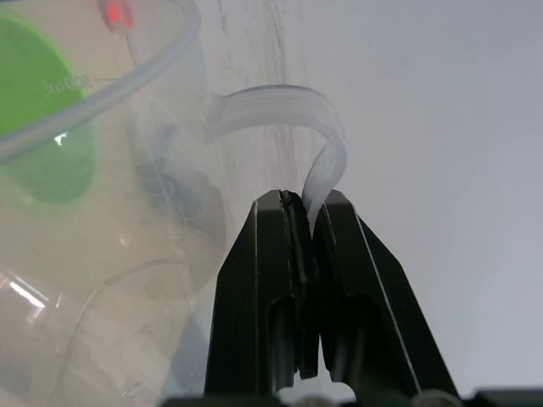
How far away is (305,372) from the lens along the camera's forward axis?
0.07 metres

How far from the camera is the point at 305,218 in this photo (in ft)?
0.25

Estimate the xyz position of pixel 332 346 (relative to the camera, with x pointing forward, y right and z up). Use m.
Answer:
(0.066, 0.012, -0.029)

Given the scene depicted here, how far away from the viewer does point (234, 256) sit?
0.219 ft

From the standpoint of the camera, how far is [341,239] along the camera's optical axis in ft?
0.22

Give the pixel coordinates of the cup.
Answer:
(94,255)

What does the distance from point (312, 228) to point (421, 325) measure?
0.03 metres

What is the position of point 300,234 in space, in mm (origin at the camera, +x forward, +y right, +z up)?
(72, 6, -7)

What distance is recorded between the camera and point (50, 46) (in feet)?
0.65

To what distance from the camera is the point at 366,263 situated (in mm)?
64

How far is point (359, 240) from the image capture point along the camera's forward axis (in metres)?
0.07

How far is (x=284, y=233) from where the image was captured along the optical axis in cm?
6.9
